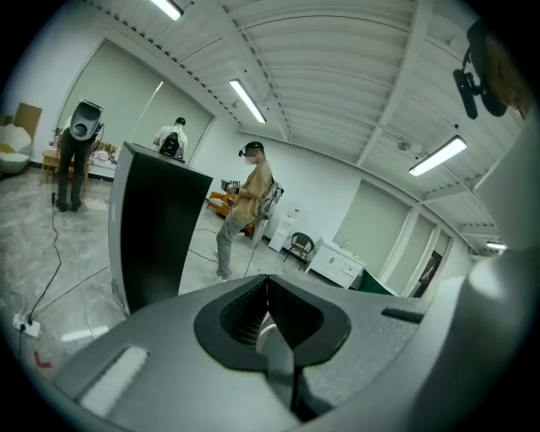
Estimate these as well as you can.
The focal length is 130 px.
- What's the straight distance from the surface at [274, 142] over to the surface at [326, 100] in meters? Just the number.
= 2.21
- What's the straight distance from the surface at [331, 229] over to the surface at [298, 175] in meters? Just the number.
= 1.63
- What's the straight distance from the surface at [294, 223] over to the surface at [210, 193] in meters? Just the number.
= 2.89
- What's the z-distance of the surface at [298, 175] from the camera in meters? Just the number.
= 3.31
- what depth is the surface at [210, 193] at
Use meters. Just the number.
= 4.02
